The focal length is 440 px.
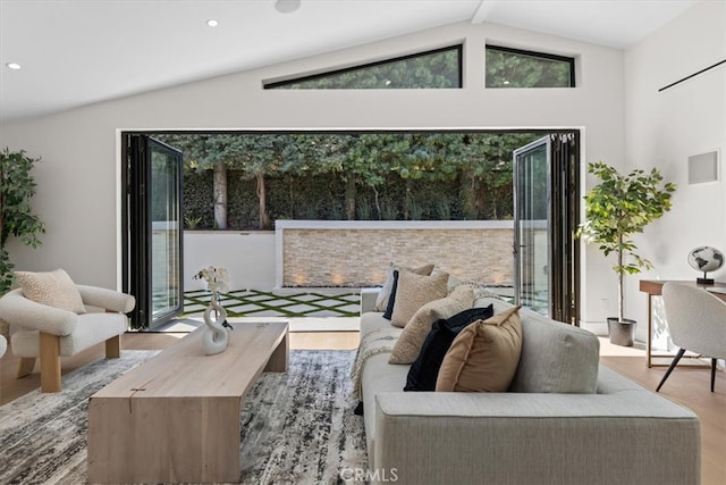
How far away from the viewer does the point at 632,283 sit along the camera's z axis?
4.55 meters

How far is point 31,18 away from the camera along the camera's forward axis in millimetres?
3078

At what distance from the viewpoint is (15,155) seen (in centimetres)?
434

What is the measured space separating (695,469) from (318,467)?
4.72 feet

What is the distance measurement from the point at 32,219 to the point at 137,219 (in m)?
0.93

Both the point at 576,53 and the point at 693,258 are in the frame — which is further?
the point at 576,53

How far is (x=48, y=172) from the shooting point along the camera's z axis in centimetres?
464

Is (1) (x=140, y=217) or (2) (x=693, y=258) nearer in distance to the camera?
(2) (x=693, y=258)

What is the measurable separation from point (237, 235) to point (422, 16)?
19.7ft

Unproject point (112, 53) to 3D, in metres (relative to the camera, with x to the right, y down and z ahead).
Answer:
(-2.09, -1.57, 3.71)

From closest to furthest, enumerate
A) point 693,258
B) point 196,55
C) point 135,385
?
point 135,385, point 693,258, point 196,55

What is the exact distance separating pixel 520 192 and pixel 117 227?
4687 mm

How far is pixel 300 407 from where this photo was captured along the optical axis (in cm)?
273

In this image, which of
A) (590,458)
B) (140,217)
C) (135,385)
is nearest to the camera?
(590,458)

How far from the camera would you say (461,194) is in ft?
30.5

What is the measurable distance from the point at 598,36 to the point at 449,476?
472 cm

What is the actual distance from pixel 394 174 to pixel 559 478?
831cm

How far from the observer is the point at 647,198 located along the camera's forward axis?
13.2 ft

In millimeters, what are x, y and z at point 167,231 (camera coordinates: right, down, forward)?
(-2453, -142, 5570)

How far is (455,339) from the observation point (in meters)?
1.65

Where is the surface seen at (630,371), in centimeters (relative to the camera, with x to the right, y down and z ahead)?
(212, 103, 353)

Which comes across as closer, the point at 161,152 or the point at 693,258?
the point at 693,258

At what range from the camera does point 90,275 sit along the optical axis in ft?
15.2
